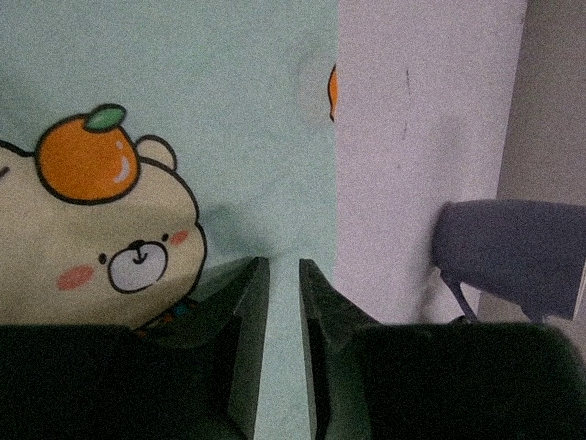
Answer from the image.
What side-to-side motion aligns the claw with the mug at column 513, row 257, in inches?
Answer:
right: 6.3
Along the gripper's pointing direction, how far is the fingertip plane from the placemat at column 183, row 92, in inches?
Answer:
0.8
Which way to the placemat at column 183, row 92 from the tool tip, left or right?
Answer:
left
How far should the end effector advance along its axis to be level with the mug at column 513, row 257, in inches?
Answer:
2.3
